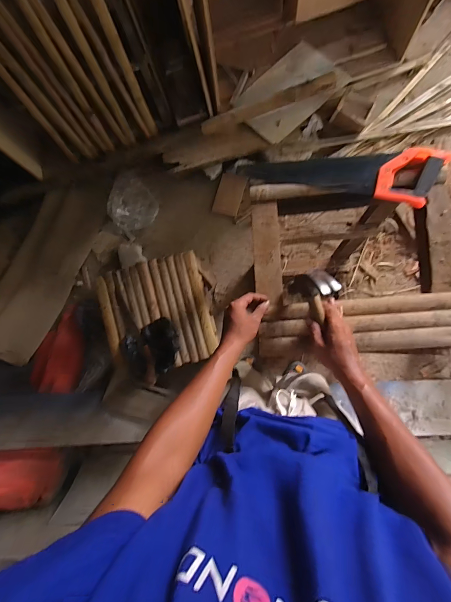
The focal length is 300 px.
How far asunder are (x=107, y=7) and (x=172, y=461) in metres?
1.302

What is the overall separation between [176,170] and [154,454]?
4.462 feet

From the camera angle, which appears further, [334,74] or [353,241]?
[334,74]

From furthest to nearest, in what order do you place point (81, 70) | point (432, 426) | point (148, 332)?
1. point (432, 426)
2. point (81, 70)
3. point (148, 332)

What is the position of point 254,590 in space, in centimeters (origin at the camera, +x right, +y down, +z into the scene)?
(1.9, 19.0, 20.0)

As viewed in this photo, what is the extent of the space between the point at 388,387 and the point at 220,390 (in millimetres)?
1094

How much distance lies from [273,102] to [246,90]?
22.1 cm

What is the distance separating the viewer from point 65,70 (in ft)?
3.611

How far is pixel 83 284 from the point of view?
1.495 meters

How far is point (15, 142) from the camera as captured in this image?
1.388 m

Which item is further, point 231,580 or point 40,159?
point 40,159

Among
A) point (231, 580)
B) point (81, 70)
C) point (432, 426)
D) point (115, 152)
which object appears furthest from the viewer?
point (115, 152)

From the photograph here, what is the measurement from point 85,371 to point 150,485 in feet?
3.956

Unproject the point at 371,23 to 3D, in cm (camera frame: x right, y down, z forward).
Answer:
(67.0, -126.8, 139.4)

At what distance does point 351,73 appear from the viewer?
4.579 ft

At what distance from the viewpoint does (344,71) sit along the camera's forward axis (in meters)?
1.384

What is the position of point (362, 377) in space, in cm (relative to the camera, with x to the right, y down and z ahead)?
(22.2, 12.3, 49.4)

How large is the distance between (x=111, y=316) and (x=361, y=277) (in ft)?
3.466

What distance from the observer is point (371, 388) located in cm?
47.4

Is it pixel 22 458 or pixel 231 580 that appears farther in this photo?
pixel 22 458

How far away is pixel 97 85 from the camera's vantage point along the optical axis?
1.189 meters

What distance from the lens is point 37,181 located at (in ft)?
4.965

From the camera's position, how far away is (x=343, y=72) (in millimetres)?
1384
